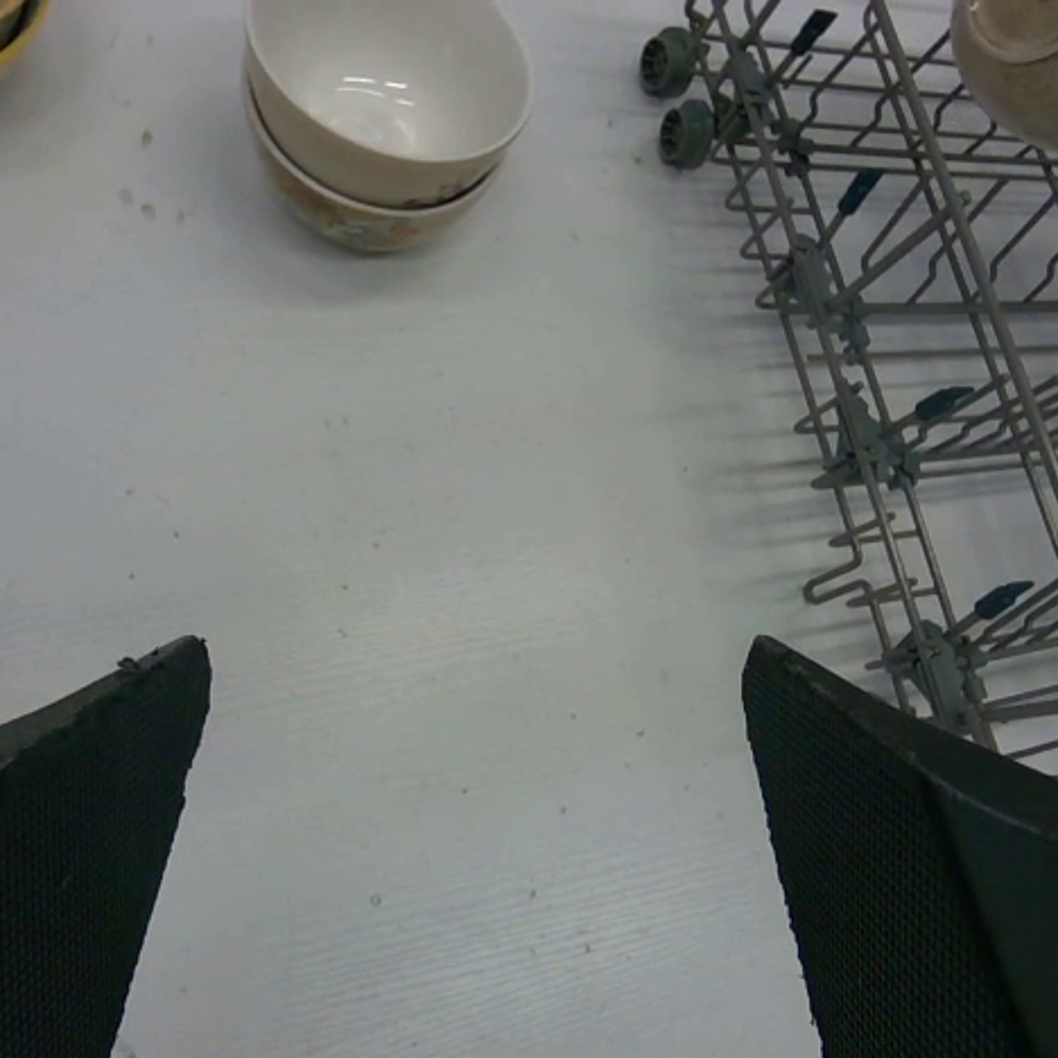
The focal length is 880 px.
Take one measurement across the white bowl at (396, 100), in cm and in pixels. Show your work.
Actual size ≈ 10.7 cm
Opposite edges: (261, 103), (527, 103)
Size in the image = 527 − 261 = 266 px
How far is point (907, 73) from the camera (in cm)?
37.2
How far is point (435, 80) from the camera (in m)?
0.390
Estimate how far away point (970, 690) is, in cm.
34.8
